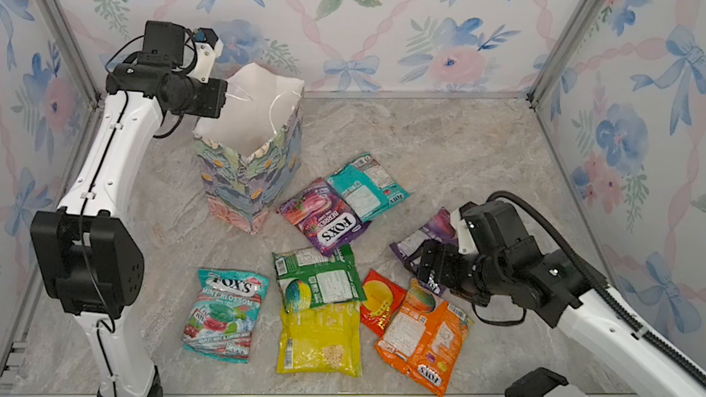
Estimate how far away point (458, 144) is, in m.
1.134
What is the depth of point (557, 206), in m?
1.027
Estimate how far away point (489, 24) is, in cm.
110.8
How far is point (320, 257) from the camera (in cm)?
91.3
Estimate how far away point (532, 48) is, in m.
1.155
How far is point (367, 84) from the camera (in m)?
1.250
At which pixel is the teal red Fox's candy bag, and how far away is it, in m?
(227, 309), 0.845 m
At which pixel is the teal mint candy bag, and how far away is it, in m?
(367, 185), 1.025 m
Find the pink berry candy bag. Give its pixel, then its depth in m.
(318, 213), 0.976 m
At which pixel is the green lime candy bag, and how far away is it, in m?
(308, 278), 0.878 m
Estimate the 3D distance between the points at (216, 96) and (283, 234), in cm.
36.0
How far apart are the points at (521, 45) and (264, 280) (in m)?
0.843
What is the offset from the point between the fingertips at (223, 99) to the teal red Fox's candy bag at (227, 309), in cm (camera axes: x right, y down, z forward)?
1.1, 38.4, -3.4
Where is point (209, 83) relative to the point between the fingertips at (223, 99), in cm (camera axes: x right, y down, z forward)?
-1.0, -1.8, -10.3
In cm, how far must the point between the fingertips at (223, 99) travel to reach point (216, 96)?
11.0
